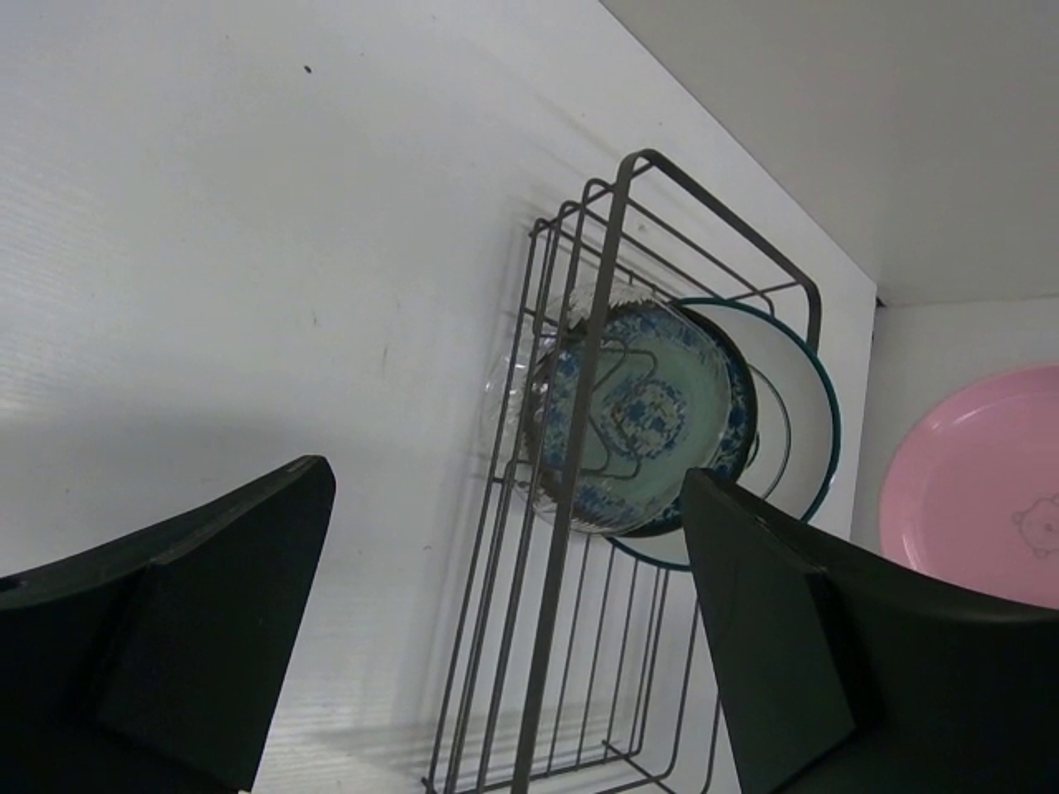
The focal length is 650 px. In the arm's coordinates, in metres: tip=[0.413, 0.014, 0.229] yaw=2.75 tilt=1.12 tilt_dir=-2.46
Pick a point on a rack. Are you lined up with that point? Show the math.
Rack: at (563, 695)
Where the gripper would land if it went straight down: (201, 446)
Error right in the image ~ 0.252 m
Error up in the image ~ -0.189 m
Image right, in the arm's axes = (cos(yaw), sin(yaw)) = (cos(2.75), sin(2.75)) = (-0.924, 0.382)
Image up, in the arm's axes = (-sin(yaw), cos(yaw)) = (-0.382, -0.924)
Move = error right * image right + error up * image up = 0.252 * (-0.924, 0.382) + (-0.189) * (-0.382, -0.924) = (-0.161, 0.271) m
Target = tip + move = (0.413, 0.014) + (-0.161, 0.271) = (0.252, 0.285) m
Length of the move = sqrt((-0.161)**2 + 0.271**2) = 0.315 m
Lined up (within 0.02 m)? 0.315 >= 0.02, so no
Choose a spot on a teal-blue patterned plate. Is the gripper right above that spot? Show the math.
Teal-blue patterned plate: at (642, 409)
Where the gripper would land if it went straight down: (201, 446)
Error right in the image ~ 0.230 m
Error up in the image ~ 0.020 m
Image right, in the arm's axes = (cos(yaw), sin(yaw)) = (cos(2.75), sin(2.75)) = (-0.924, 0.382)
Image up, in the arm's axes = (-sin(yaw), cos(yaw)) = (-0.382, -0.924)
Move = error right * image right + error up * image up = 0.230 * (-0.924, 0.382) + 0.020 * (-0.382, -0.924) = (-0.220, 0.069) m
Target = tip + move = (0.413, 0.014) + (-0.220, 0.069) = (0.193, 0.083) m
Length of the move = sqrt((-0.220)**2 + 0.069**2) = 0.231 m
Lined up (within 0.02 m)? 0.231 >= 0.02, so no
